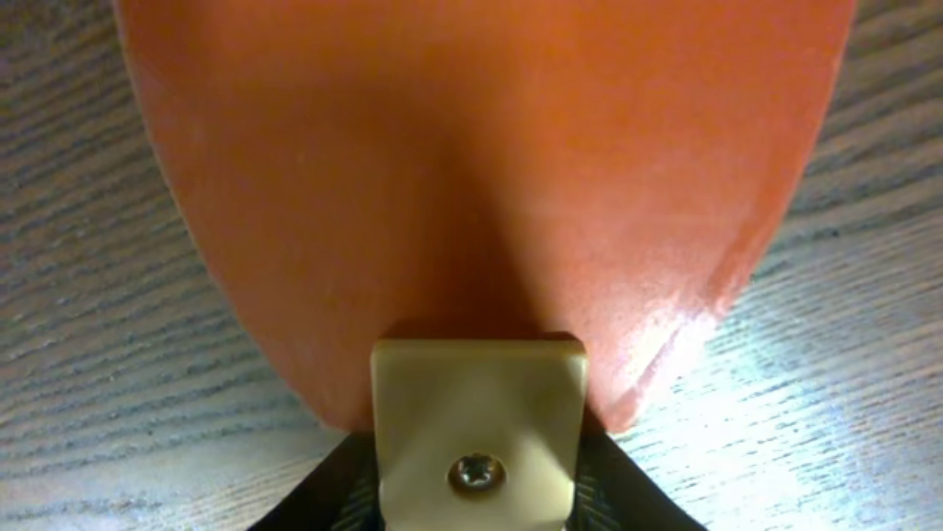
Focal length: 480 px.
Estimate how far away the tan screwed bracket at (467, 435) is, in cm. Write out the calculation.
Actual size ≈ 3.2 cm
Opposite edges: (376, 435), (578, 435)
Apparent size = 578 - 376 = 202 px
Depth = focal length × actual size / apparent size = 480 × 3.2 / 202 = 7.6 cm
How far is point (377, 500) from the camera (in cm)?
8.4
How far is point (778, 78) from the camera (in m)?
0.074
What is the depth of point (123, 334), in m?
0.089
